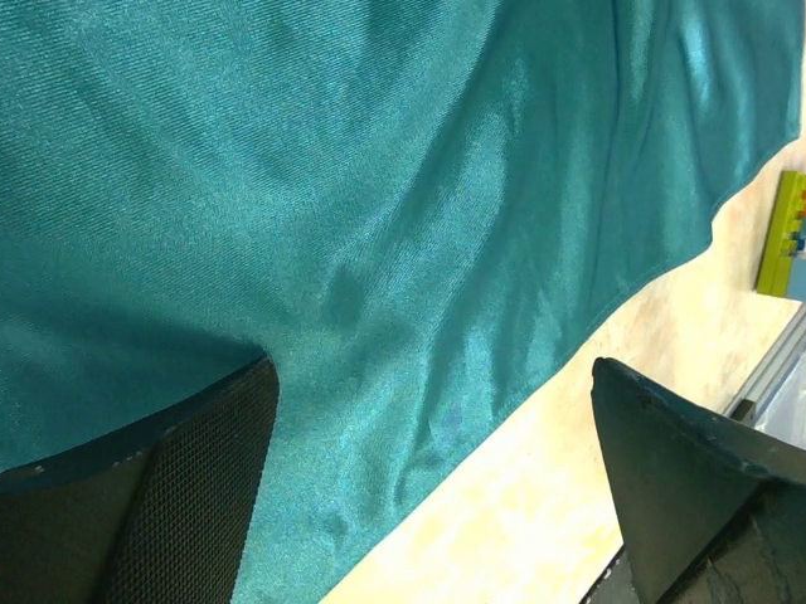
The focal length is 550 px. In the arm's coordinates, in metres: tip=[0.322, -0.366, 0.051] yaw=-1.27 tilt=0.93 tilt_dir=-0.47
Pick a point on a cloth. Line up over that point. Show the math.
Cloth: pixel (367, 189)
Where the gripper would land: (362, 343)
Gap right in the image ≈ 0.002 m
Gap up in the image ≈ 0.048 m
Image right, in the arm's axes = (cos(yaw), sin(yaw)) = (cos(-1.27), sin(-1.27)) = (0.296, -0.955)
Image up, in the arm's axes = (-sin(yaw), cos(yaw)) = (0.955, 0.296)
Move = gap right * image right + gap up * image up = 0.002 * (0.296, -0.955) + 0.048 * (0.955, 0.296) = (0.046, 0.012) m
New position = tip + move = (0.322, -0.366) + (0.046, 0.012) = (0.368, -0.354) m
Distance to move = sqrt(0.046^2 + 0.012^2) = 0.048 m
Lined up before moving (within 0.02 m)? 0.048 >= 0.02, so no
